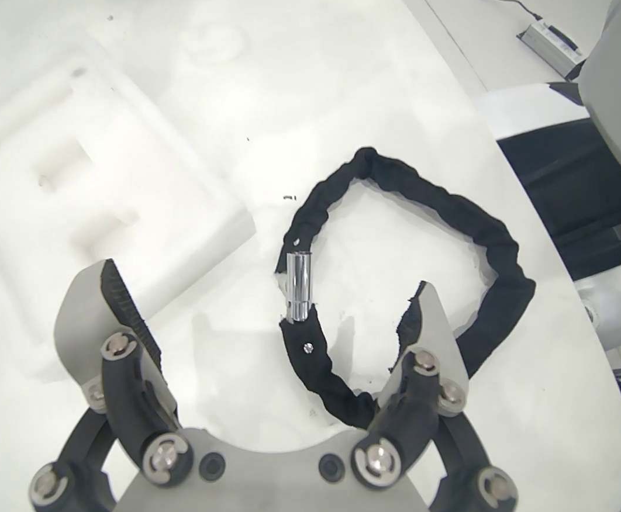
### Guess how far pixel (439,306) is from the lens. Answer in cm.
11.0 cm

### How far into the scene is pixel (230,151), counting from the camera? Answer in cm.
27.4 cm

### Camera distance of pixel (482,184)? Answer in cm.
27.5 cm

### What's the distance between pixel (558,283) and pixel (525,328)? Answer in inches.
2.1 in

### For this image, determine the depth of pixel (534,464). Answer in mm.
201 mm

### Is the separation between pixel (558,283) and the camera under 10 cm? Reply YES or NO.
NO

